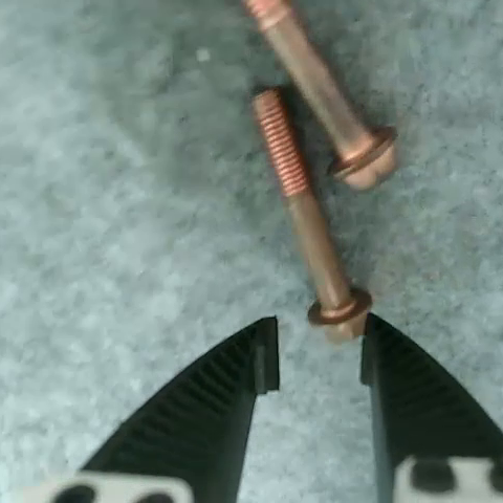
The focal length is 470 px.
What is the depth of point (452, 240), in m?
0.147
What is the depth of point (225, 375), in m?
0.107
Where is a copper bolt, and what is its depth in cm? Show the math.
Pixel: (342, 306)
Edge pixels: (263, 137), (353, 339)
Apparent size = √((353 − 263)² + (339 − 137)²) = 221 px
True size ≈ 6.4 cm
Distance = focal length × true size / apparent size = 470 × 6.4 / 221 = 13.6 cm
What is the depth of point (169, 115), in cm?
12.8
